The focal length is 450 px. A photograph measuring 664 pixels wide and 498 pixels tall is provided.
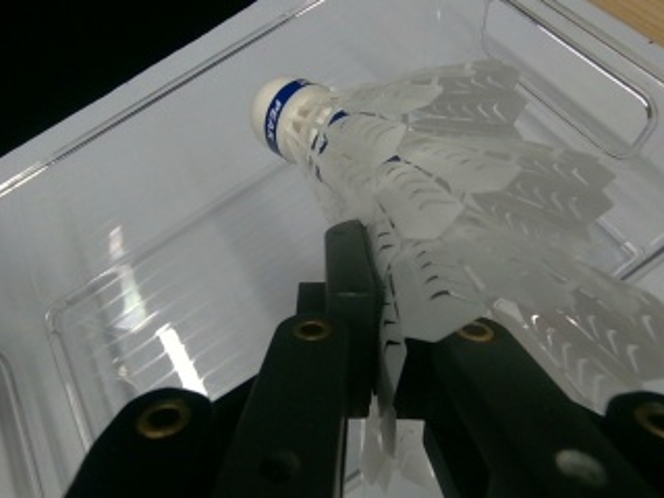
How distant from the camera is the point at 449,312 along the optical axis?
0.077m

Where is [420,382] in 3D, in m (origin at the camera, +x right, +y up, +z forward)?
(0.015, -0.023, 0.077)

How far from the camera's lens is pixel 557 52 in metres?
0.249

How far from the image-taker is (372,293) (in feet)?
0.265

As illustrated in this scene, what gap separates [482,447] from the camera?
55 mm

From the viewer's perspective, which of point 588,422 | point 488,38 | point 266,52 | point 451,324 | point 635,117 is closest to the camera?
point 588,422

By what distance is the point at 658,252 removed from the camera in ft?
0.642

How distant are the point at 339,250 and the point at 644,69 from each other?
234 mm

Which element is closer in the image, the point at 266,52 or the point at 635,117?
the point at 635,117

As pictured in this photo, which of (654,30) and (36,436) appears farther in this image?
(654,30)

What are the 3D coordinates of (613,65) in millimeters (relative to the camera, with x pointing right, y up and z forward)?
(150, 98, 239)

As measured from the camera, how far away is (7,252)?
0.262 m

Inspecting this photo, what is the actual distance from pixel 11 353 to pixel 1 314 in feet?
0.084

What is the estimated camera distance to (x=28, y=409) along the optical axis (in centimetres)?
22.1

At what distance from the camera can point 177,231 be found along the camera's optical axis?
246mm

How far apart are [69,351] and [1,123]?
187 millimetres

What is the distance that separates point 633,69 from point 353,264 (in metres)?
0.234

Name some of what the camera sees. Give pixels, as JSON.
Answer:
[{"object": "shuttlecock", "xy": [432, 177]}]
